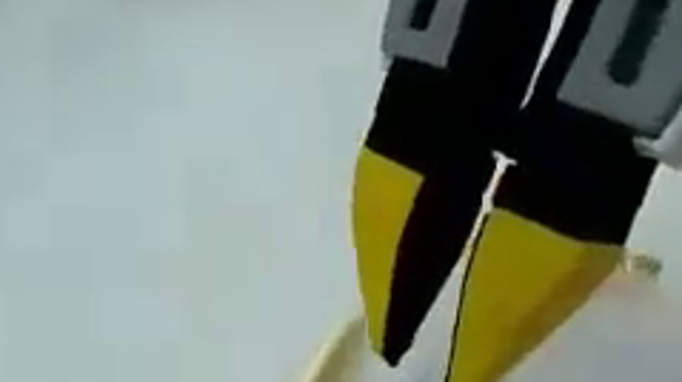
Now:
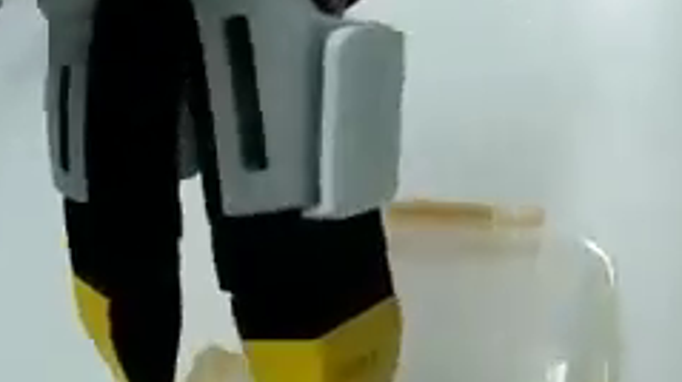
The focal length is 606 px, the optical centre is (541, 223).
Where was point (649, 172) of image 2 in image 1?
out of view
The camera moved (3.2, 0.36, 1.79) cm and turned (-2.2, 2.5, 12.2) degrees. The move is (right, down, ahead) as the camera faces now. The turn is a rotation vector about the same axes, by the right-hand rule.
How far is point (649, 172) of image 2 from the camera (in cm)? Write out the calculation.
Match in image 1: out of view, so can't triangulate
Estimated depth ≈ 28.8 cm
